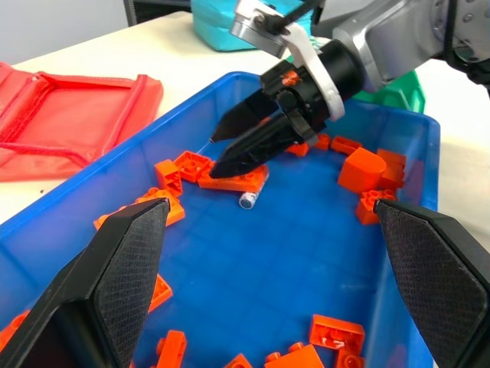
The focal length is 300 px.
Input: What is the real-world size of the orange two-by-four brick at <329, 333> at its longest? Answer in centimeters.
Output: 3.1cm.
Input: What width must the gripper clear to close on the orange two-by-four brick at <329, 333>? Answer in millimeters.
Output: 17mm.
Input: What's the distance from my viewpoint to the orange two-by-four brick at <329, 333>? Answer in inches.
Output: 7.2in.
